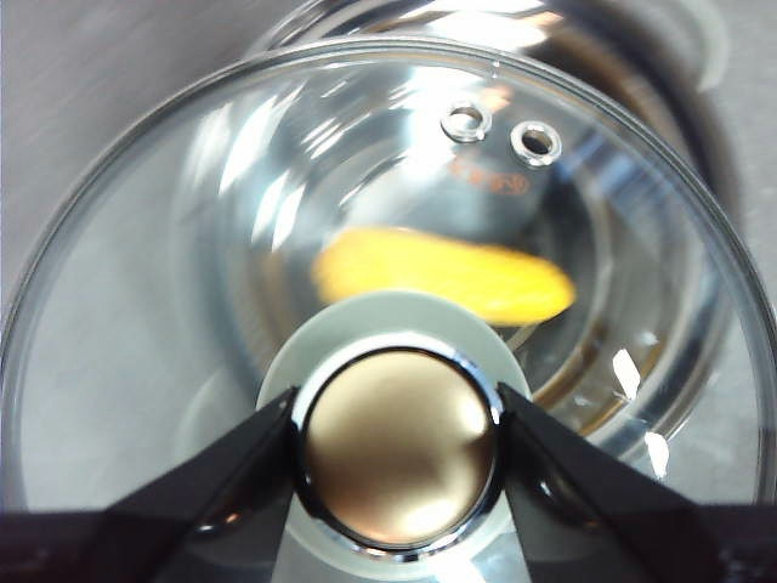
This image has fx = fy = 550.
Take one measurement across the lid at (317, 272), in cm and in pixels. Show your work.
Actual size ~ 23.6 cm
Endpoints: (28, 275), (752, 268)
Apparent size = sqrt((752 - 28)**2 + (275 - 268)**2) = 724 px
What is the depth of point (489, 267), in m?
0.30
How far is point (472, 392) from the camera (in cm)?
10.8
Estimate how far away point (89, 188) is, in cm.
17.8
